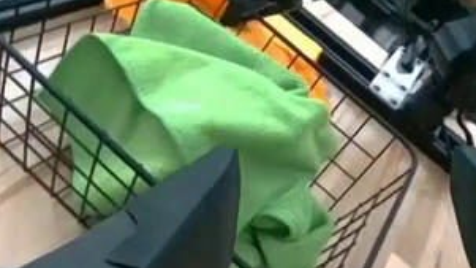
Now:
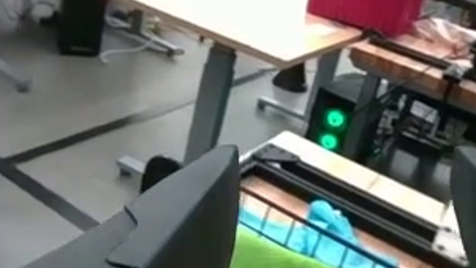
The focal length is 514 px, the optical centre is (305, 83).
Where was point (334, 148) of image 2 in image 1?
out of view
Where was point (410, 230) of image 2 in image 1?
[352, 66]
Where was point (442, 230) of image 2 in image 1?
[381, 74]
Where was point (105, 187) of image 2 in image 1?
out of view
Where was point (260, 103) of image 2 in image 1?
out of view
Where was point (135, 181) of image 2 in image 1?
out of view
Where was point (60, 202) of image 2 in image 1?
out of view
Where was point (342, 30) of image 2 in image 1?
out of view
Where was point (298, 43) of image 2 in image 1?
out of view
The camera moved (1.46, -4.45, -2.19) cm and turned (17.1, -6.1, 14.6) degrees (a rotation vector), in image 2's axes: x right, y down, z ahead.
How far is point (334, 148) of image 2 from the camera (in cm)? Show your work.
In image 1: out of view, so can't triangulate
Estimated depth ≈ 238.8 cm
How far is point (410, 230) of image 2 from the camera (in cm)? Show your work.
In image 1: (352, 66)
Lens distortion: small
Corrected for the turn = (352, 66) rotated by (-17.1, 6.1, -14.6) degrees = (424, 203)
Shift in y = 203 - 230 = -27 px
Pixels from centre = 203 - 83 = 120 px
Depth = (focal length × move down - pixels from centre × move ahead) / shift = (514 × (-4.45) - 120 × (-2.19)) / (-27) = (-2287.3 - (-262.8)) / (-27) = -2024.5 / (-27) = 75.0 cm
